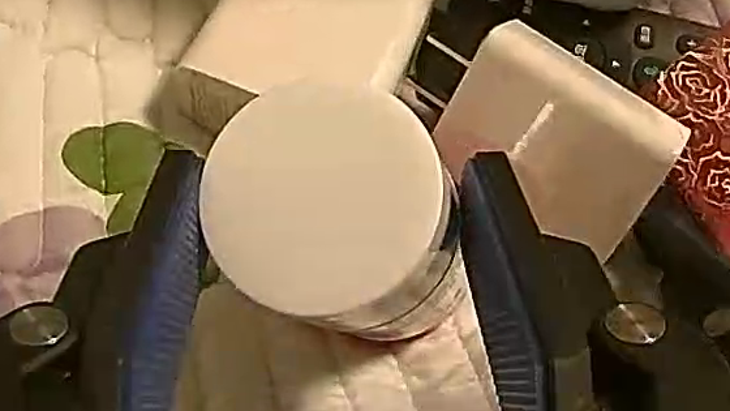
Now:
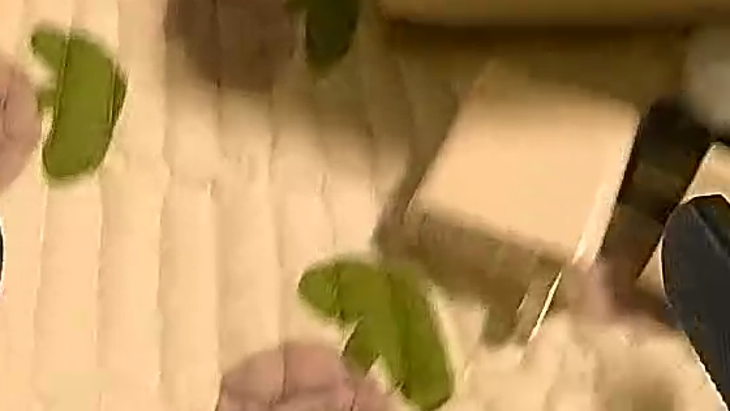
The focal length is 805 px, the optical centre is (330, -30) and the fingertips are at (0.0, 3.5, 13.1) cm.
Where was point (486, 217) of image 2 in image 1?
[260, 74]
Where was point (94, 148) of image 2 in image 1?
out of view
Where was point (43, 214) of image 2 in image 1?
out of view
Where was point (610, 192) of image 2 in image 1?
[401, 52]
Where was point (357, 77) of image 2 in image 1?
out of view
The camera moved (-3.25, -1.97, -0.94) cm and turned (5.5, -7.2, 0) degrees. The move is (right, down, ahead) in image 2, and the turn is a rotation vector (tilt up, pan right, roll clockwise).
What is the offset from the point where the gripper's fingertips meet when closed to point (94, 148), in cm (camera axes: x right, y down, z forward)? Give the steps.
Same point in image 1: out of view, so can't triangulate
Depth by eye: about 20.4 cm
Right of the camera: about -6.3 cm
Down from the camera: about 4.7 cm
Offset = (right, down, depth) - fingertips = (-6.3, 4.7, 20.4) - (0.0, 3.5, 13.1) = (-6.3, 1.2, 7.3) cm
Between the fingers? no
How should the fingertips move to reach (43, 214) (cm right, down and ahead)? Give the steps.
Same point in image 1: out of view, so can't triangulate
Depth by eye: about 18.8 cm
Right of the camera: about -7.3 cm
Down from the camera: about 6.2 cm
Offset = (right, down, depth) - fingertips = (-7.3, 6.2, 18.8) - (0.0, 3.5, 13.1) = (-7.3, 2.7, 5.7) cm
Between the fingers? no
